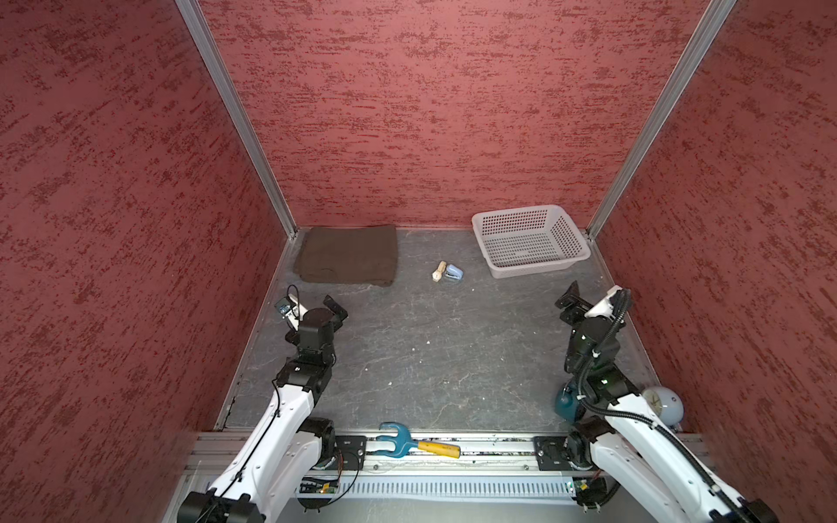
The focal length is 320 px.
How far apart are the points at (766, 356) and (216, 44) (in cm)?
141.7
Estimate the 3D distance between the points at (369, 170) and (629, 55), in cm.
79.0
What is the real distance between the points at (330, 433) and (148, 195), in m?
0.614
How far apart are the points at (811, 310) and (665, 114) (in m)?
0.608
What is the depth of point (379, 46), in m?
0.779
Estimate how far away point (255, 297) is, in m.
1.030
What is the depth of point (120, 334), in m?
0.575
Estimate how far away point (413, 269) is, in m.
1.115
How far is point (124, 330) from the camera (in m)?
0.581
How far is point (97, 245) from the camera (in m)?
0.533
